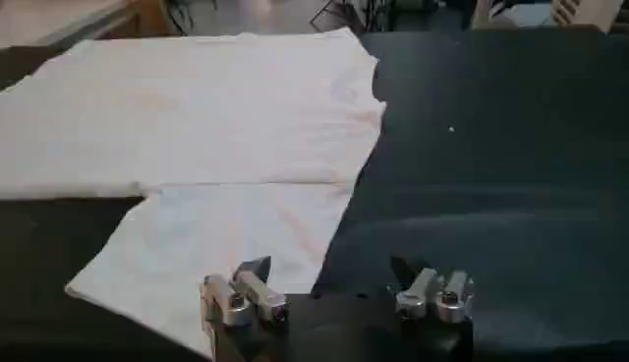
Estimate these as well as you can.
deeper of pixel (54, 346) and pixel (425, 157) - pixel (425, 157)
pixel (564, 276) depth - 10.3 in
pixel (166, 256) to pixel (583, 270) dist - 13.9 in
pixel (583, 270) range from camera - 10.5 in
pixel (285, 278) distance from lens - 10.1 in
